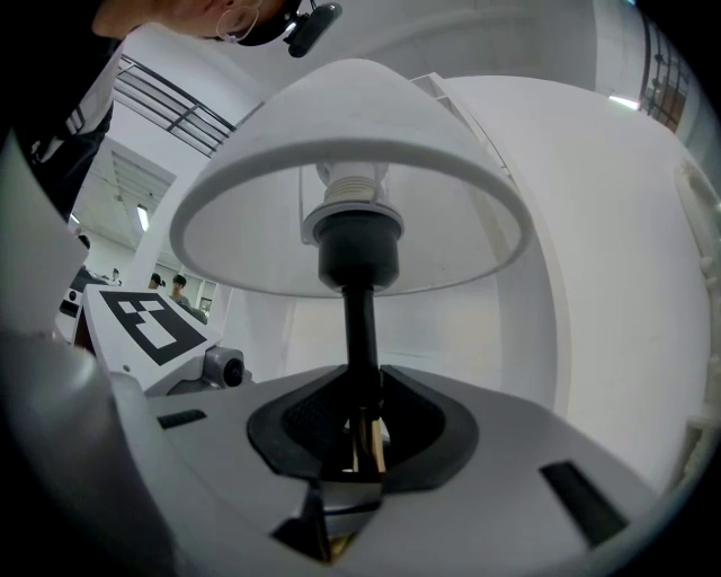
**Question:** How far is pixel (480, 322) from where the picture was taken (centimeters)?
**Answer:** 31.2 centimetres

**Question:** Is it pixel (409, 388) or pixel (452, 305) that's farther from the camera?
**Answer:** pixel (452, 305)

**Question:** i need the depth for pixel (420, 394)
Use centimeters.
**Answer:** 6.6 centimetres

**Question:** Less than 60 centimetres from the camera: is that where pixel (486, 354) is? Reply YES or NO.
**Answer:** YES

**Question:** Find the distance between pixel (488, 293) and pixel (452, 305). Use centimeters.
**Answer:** 8.3 centimetres

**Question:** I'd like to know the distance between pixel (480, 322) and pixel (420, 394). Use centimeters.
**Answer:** 33.1 centimetres

